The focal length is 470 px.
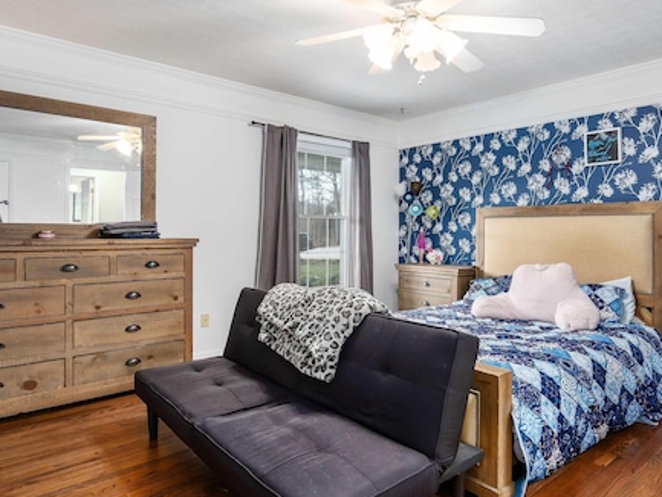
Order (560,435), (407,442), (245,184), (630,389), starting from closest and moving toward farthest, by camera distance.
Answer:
1. (407,442)
2. (560,435)
3. (630,389)
4. (245,184)

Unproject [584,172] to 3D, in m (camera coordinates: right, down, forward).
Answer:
(2.10, -0.63, 3.71)

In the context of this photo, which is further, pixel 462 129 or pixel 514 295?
pixel 462 129

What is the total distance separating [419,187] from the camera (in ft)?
16.7

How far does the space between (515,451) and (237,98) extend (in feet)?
11.5

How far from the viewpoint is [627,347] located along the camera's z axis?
8.59 feet

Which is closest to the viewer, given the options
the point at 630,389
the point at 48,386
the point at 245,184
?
the point at 630,389

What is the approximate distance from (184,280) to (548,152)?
3161mm

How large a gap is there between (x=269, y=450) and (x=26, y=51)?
3.12m

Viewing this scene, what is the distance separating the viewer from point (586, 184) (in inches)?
146

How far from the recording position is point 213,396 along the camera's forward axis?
2.24 metres

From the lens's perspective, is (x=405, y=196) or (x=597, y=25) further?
(x=405, y=196)

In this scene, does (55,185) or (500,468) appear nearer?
(500,468)

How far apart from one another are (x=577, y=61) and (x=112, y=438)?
3.90 m

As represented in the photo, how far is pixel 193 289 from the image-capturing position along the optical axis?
3854mm

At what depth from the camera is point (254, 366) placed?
8.64ft

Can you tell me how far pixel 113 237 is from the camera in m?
3.44

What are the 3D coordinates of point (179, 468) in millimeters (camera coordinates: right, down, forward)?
(-720, 1063, 2335)

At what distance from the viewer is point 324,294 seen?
2.37 m

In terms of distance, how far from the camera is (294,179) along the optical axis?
4.42 metres

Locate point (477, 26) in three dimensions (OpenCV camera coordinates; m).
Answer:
(0.70, -1.06, 2.20)

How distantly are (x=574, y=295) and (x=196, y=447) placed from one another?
253 cm

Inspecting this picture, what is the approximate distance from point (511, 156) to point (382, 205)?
1.53 m
